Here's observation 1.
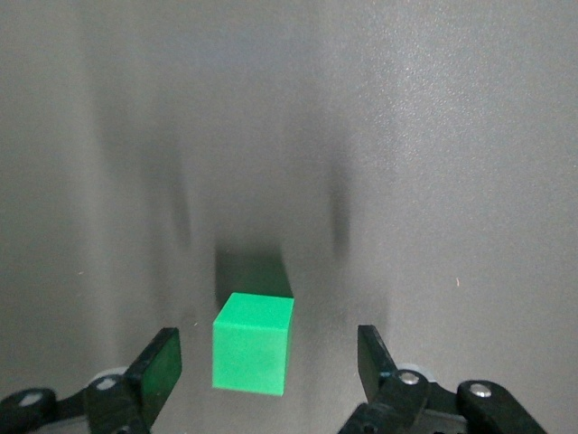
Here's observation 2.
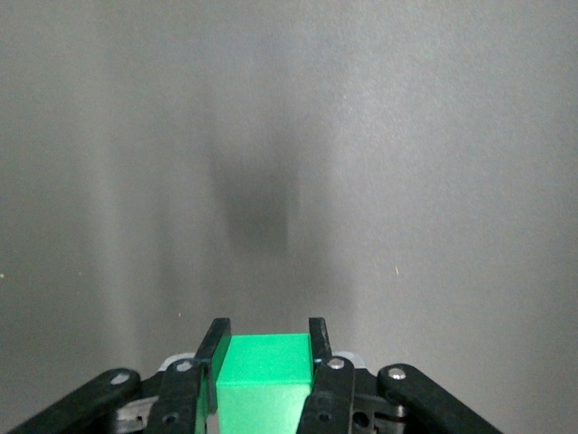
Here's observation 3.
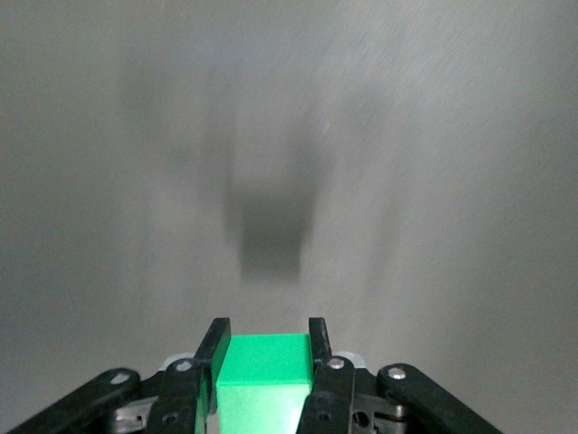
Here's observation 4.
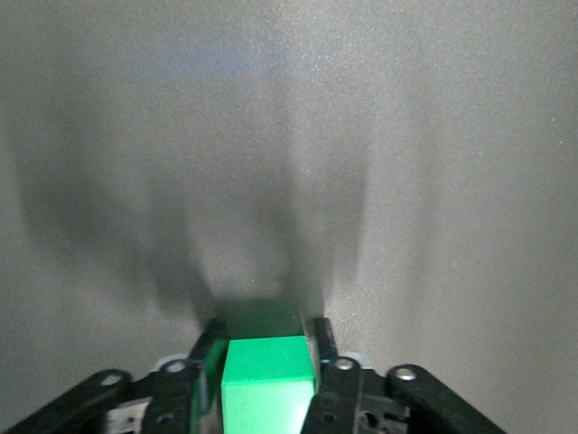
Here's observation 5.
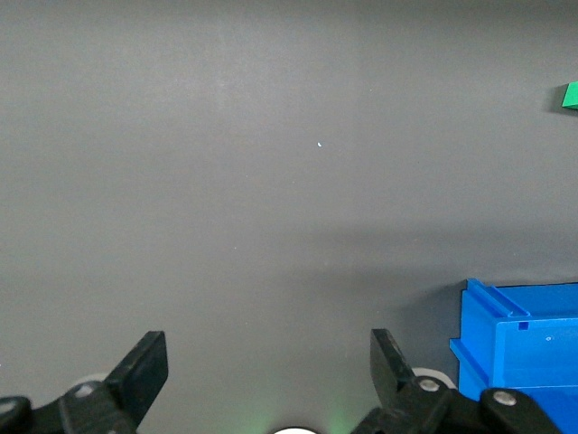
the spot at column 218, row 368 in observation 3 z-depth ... 5.2 in
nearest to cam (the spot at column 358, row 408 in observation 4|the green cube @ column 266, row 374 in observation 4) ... the spot at column 358, row 408 in observation 4
